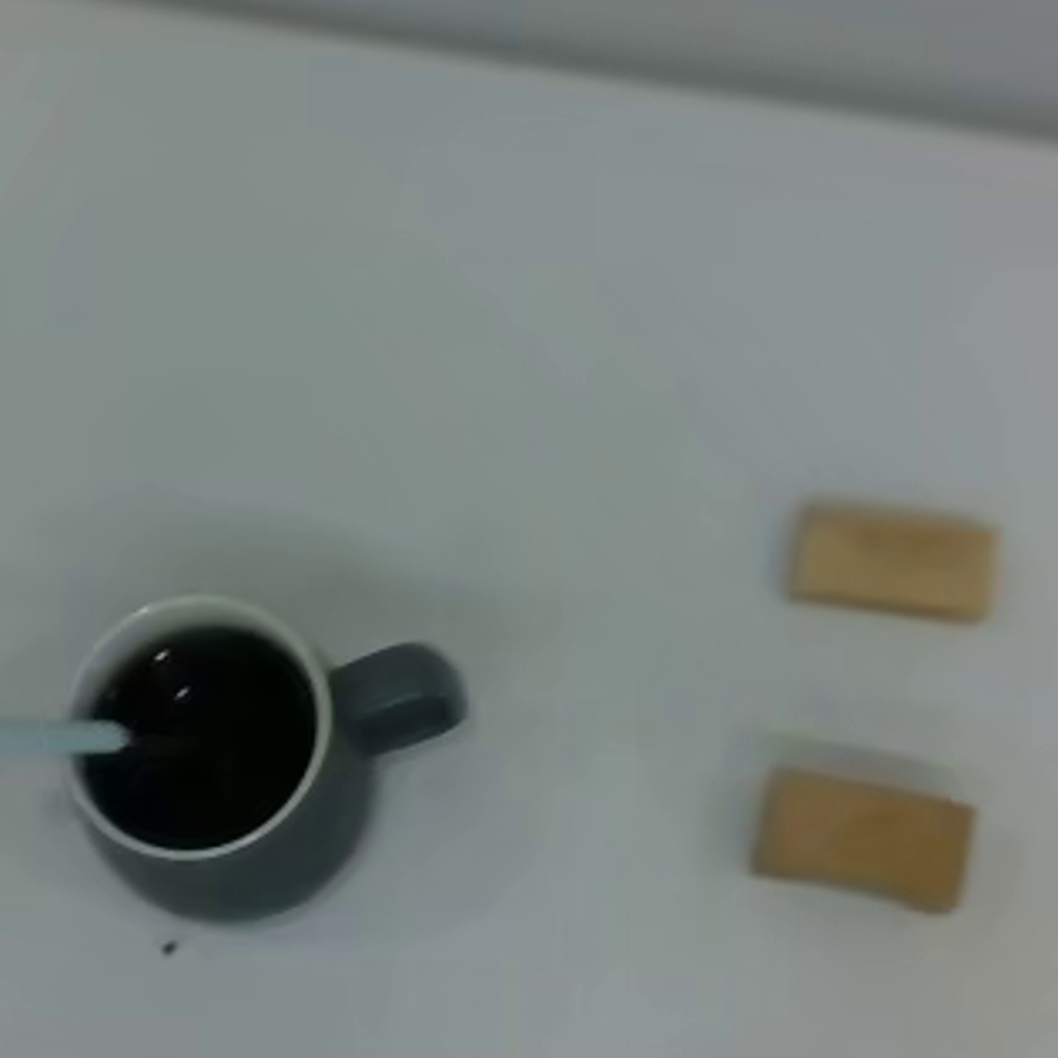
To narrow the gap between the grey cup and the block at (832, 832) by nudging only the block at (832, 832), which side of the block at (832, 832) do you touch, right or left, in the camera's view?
Right
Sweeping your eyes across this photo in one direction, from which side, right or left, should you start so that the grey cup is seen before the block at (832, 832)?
Left
